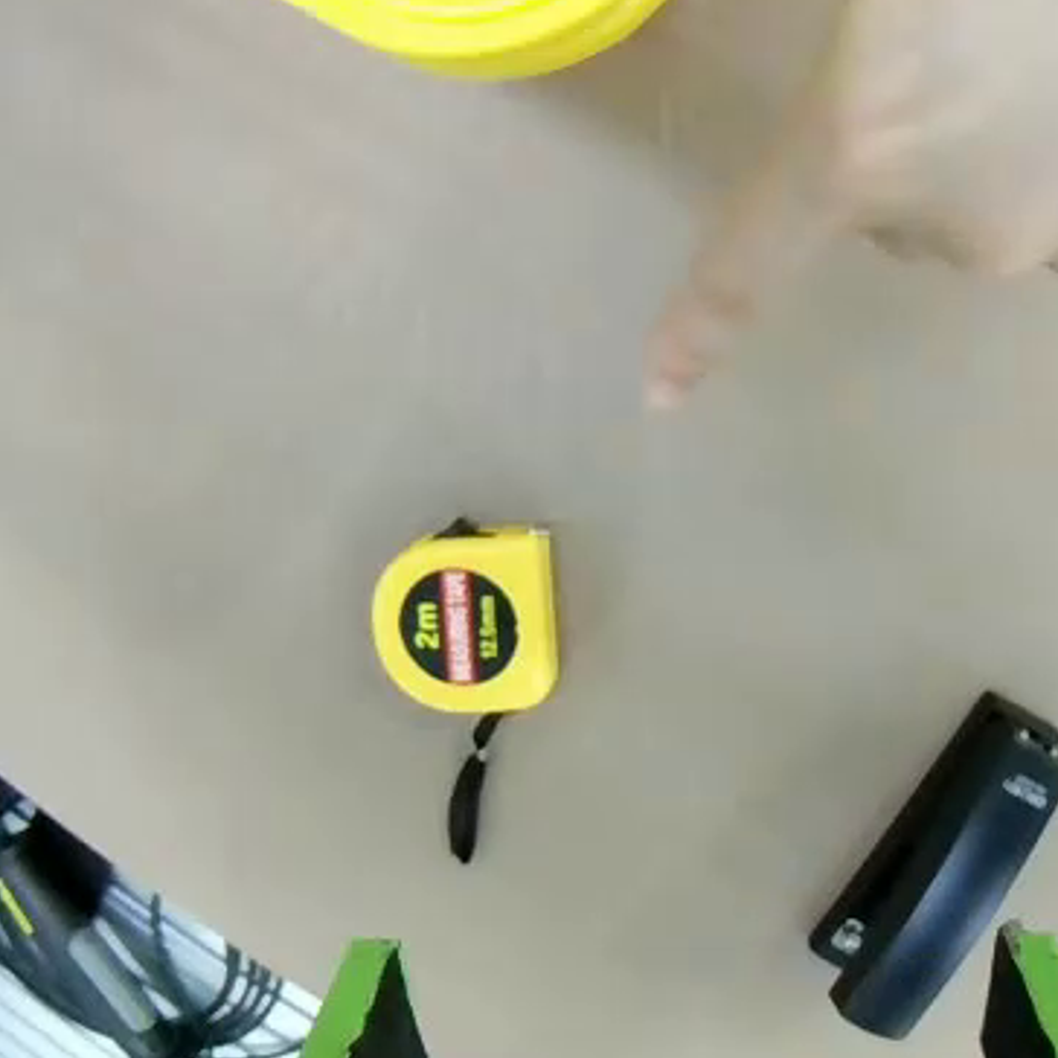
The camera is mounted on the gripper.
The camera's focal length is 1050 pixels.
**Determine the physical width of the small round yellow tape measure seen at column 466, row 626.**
about 0.060 m

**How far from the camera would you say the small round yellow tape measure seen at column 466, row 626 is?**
about 0.326 m

